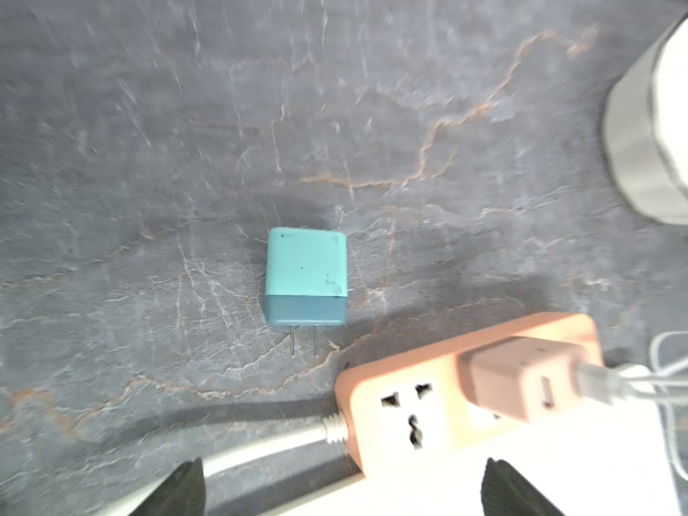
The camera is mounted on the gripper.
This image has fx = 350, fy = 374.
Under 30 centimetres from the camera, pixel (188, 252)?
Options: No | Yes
Yes

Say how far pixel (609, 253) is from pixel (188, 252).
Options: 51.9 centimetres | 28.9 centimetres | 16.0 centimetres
28.9 centimetres

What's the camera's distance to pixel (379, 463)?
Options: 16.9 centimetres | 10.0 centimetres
16.9 centimetres

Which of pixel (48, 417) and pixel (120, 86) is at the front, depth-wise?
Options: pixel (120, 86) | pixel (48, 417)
pixel (48, 417)

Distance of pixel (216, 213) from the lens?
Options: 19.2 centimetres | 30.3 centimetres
19.2 centimetres

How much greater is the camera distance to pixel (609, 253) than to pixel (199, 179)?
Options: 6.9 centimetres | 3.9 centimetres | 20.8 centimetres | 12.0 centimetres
6.9 centimetres

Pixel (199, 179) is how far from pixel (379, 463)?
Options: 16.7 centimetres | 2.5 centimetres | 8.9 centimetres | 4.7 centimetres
16.7 centimetres

